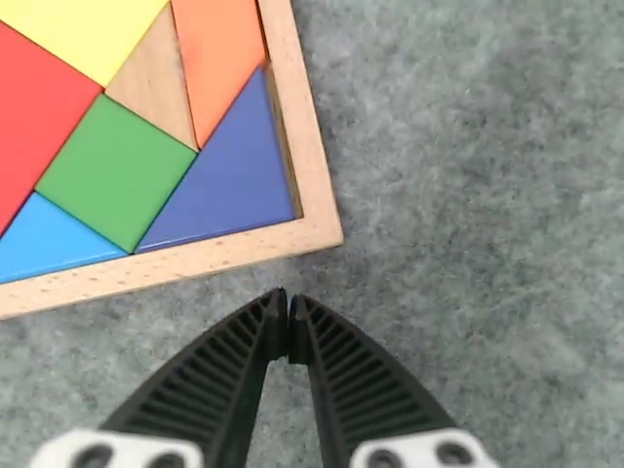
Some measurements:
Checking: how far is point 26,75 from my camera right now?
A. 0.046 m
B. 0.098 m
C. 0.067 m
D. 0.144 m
D
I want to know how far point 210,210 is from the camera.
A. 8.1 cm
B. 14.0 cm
B
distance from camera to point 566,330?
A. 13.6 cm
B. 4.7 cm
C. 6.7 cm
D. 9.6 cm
A
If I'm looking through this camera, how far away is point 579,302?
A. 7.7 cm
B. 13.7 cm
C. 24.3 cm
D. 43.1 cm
B
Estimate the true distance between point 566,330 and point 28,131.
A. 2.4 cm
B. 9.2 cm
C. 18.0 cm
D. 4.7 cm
C
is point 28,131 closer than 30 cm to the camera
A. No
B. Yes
B
